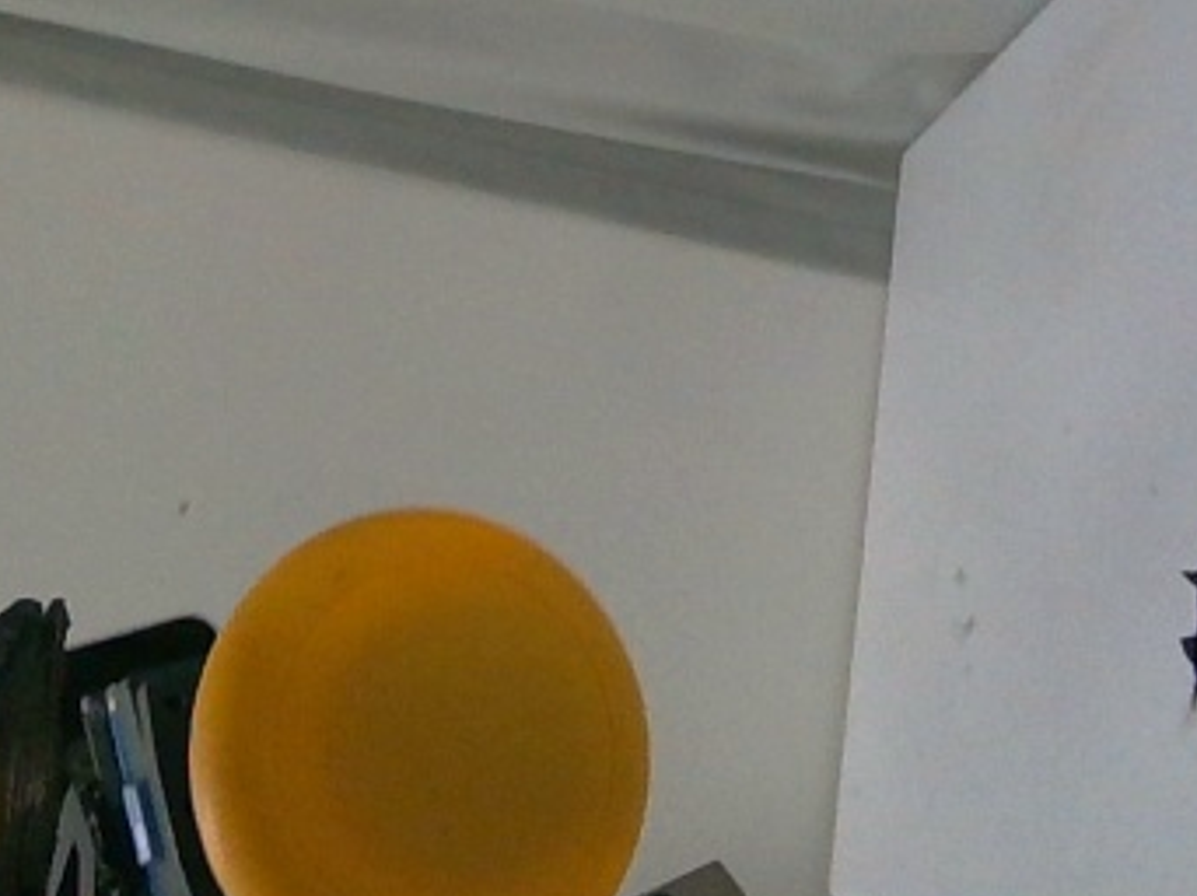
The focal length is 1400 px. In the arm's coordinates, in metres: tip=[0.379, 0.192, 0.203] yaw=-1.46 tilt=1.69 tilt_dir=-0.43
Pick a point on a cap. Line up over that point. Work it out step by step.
Cap: pixel (418, 747)
Going straight down, the gripper lands at: (570, 606)
Error right in the image ≈ -0.012 m
Error up in the image ≈ -0.002 m
Image right, in the arm's axes = (cos(yaw), sin(yaw)) = (cos(-1.46), sin(-1.46)) = (0.111, -0.994)
Image up, in the arm's axes = (-sin(yaw), cos(yaw)) = (0.994, 0.111)
Move = error right × image right + error up × image up = -0.012 × (0.111, -0.994) + (-0.002) × (0.994, 0.111) = (-0.003, 0.012) m
Target = tip + move = (0.379, 0.192) + (-0.003, 0.012) = (0.376, 0.204) m
Length of the move = √((-0.003)² + 0.012²) = 0.012 m
Already lined up (within 0.02 m)? 0.012 < 0.02, so yes
